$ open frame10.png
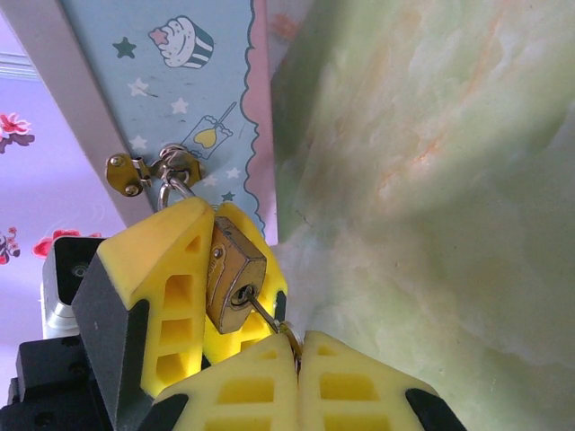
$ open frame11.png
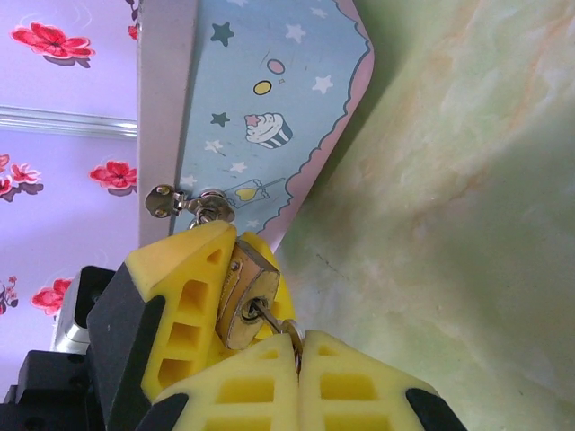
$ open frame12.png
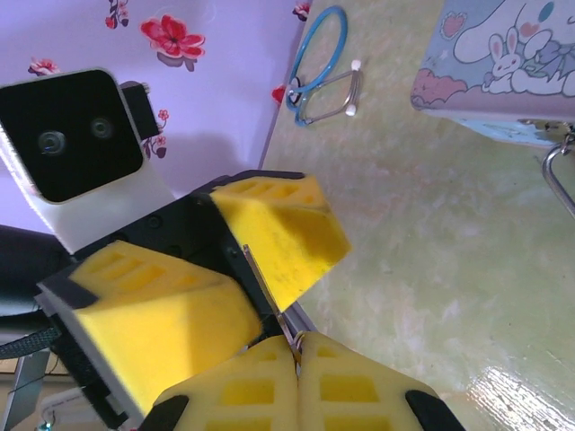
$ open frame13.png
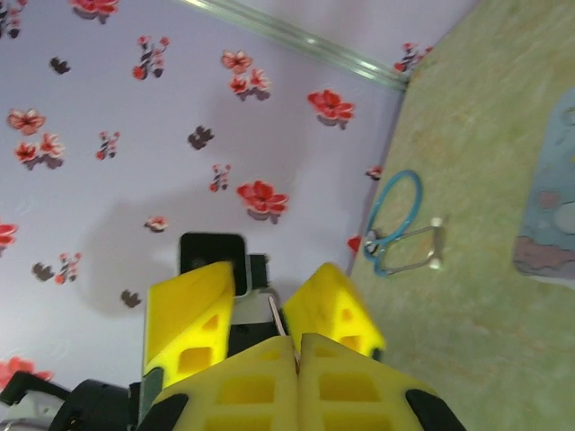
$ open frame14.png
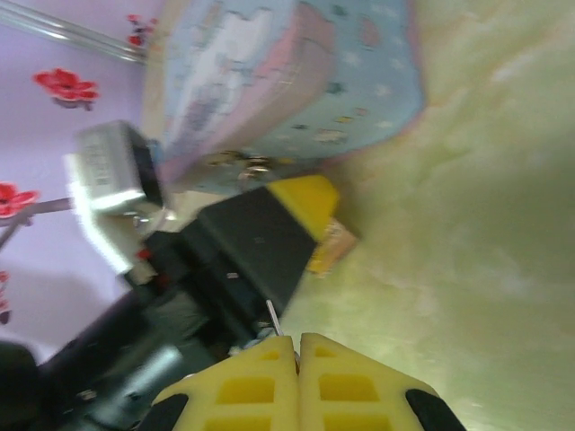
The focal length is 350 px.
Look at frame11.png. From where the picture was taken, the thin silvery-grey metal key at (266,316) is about 11.4 cm away.
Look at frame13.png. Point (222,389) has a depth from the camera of 6.8 cm.
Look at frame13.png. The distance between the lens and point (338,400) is 7.1 cm.
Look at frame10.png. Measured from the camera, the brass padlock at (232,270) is 10.5 cm away.
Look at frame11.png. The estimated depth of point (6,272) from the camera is 64.5 cm.
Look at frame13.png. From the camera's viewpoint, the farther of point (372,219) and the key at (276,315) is point (372,219).
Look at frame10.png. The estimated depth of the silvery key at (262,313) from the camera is 11.9 cm.
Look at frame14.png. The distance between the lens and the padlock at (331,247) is 18.4 cm.
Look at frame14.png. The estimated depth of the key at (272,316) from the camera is 15.5 cm.
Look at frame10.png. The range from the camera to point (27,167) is 69.1 cm.
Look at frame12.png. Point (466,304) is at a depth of 23.8 cm.
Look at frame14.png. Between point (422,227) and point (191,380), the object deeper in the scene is point (422,227).
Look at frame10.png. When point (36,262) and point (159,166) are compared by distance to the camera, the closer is point (159,166).
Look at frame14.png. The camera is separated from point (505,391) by 12.1 cm.
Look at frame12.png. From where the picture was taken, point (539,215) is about 20.8 cm away.
